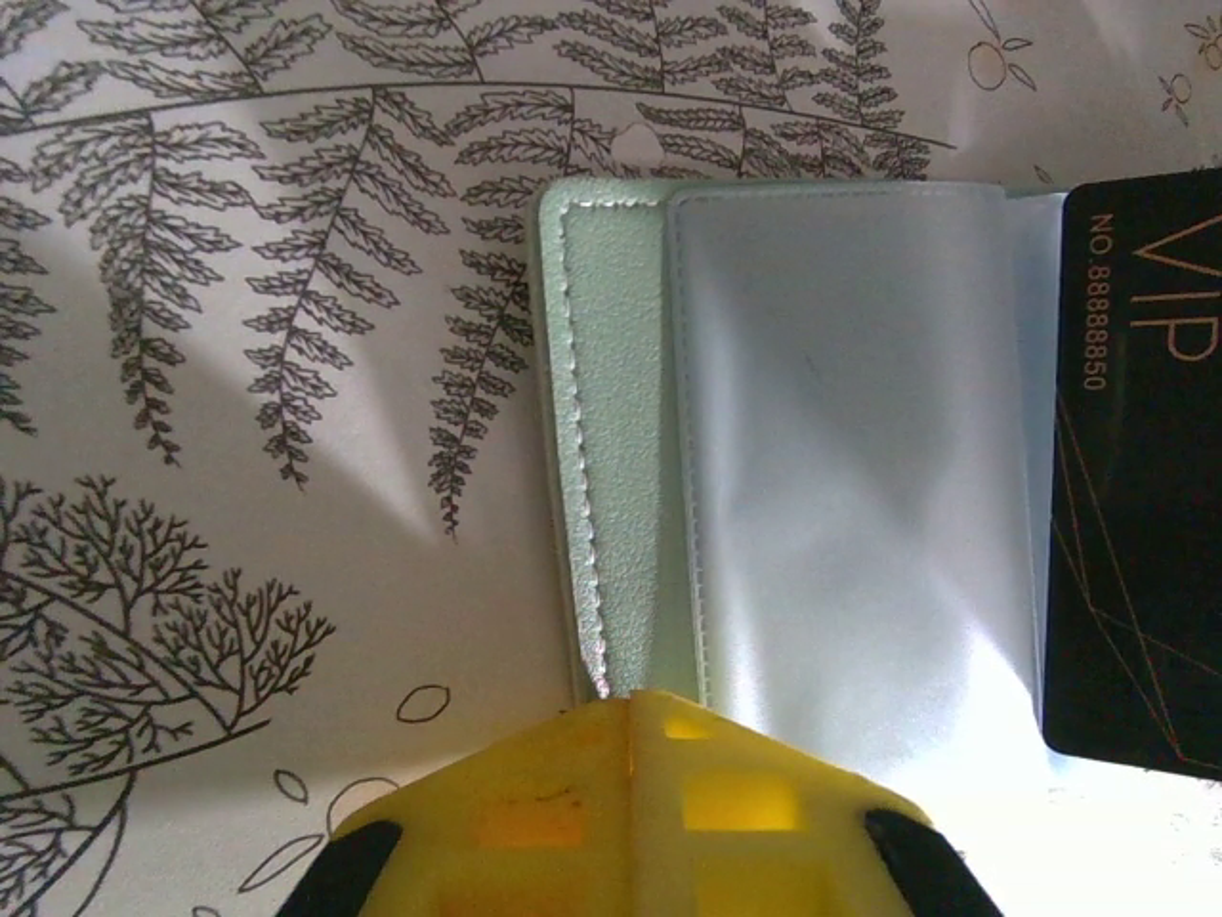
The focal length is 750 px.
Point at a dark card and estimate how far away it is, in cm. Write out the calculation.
Position in the image: (1135, 591)
Opposite edges: (1133, 180), (1133, 765)
Size in pixels = 765 - 180 = 585 px
True size ≈ 8.7 cm
Distance from the camera = focal length * true size / size in pixels = 750 * 8.7 / 585 = 11.2 cm
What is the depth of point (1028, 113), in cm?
12.6
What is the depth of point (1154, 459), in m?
0.107
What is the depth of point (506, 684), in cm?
9.2
